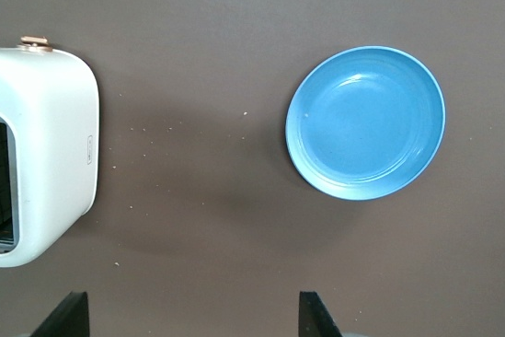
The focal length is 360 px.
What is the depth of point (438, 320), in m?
0.56
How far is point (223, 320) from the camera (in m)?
0.58
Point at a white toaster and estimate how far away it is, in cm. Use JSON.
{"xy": [25, 104], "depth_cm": 32.4}
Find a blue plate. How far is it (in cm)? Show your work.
Position in the image: (366, 119)
Edges: (286, 122), (444, 122)
Size in the image = 444 - 286 = 158 px
Actual size ~ 19.7 cm
Distance from the camera = focal length * actual size / size in the image = 360 * 19.7 / 158 = 44.9 cm
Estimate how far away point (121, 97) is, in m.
0.48
